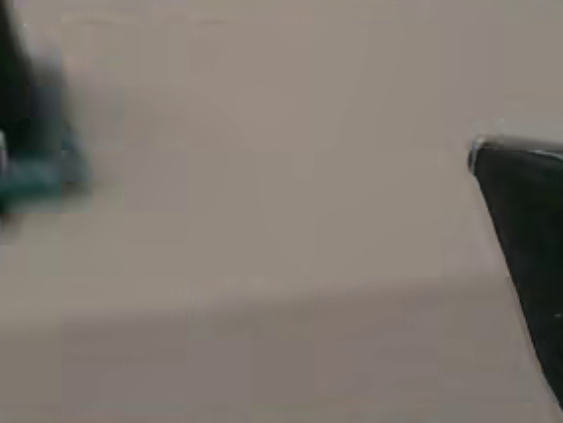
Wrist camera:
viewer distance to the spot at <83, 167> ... 44.7 cm
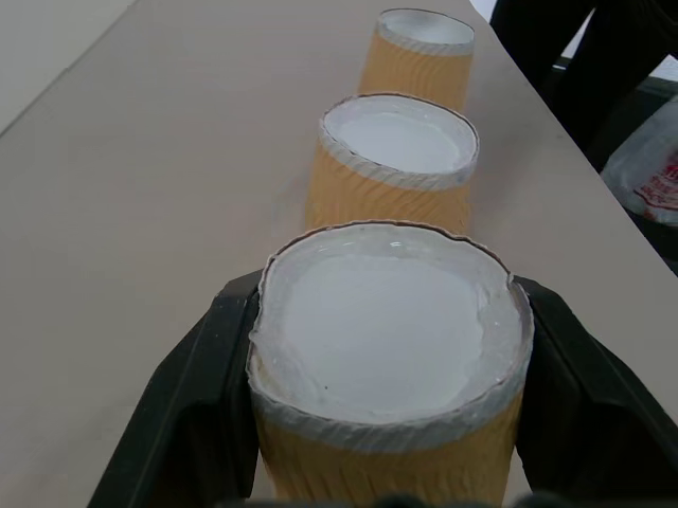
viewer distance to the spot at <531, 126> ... 32.0 cm
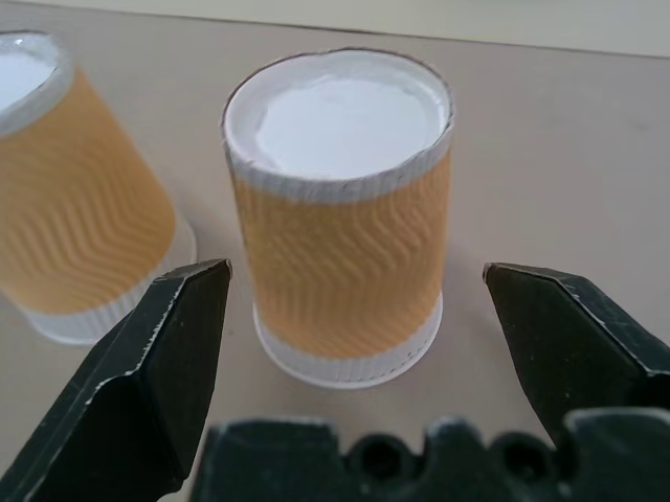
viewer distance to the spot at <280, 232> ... 9.6 cm
